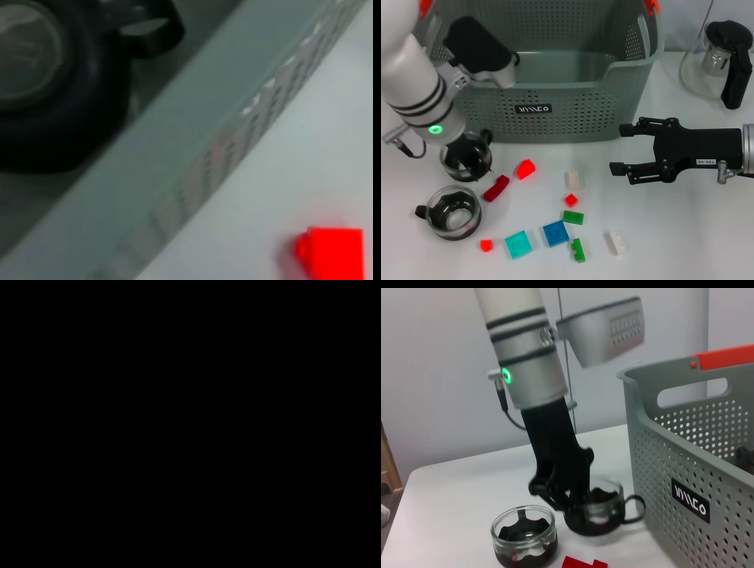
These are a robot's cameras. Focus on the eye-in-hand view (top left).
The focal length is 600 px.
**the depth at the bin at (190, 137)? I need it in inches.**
3.4 in

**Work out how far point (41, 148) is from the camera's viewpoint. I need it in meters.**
0.203 m

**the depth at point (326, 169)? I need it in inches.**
9.6 in

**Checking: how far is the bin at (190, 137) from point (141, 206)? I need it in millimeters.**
12 mm

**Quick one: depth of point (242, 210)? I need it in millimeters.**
241 mm

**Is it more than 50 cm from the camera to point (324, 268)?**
No

